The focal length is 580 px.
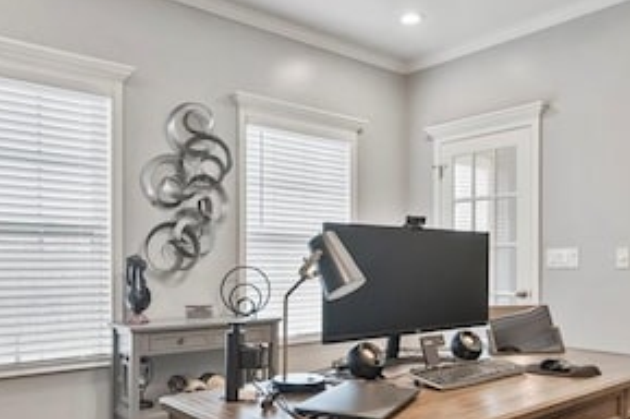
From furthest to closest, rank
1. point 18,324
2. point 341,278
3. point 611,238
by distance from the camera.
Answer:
point 611,238
point 18,324
point 341,278

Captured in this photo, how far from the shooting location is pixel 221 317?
372cm

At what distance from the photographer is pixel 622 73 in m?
3.69

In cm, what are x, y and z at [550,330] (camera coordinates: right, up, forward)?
(95, -49, 225)

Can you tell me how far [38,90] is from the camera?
3.27m

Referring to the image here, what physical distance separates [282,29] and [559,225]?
7.80 ft

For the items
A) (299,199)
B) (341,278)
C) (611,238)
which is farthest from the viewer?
(299,199)

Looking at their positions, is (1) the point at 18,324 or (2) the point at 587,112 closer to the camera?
(1) the point at 18,324

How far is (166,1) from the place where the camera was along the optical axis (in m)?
3.79

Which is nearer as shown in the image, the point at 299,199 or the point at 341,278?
the point at 341,278

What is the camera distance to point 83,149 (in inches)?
133

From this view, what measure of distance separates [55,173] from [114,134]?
405 mm

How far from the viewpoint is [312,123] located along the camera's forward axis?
14.7 ft

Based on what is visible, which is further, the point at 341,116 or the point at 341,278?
the point at 341,116

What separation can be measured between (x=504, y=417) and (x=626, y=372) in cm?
82

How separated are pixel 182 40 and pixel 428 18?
1.69 meters

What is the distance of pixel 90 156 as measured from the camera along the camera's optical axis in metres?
3.40

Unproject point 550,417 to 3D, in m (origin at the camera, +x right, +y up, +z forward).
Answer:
(0.66, -0.58, 1.54)

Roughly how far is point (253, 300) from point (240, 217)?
0.58 meters

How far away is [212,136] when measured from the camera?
12.5 ft

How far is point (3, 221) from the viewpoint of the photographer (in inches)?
121

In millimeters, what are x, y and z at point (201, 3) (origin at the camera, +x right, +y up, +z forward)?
(-716, 1296, 3905)

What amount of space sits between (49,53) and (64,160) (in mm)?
562
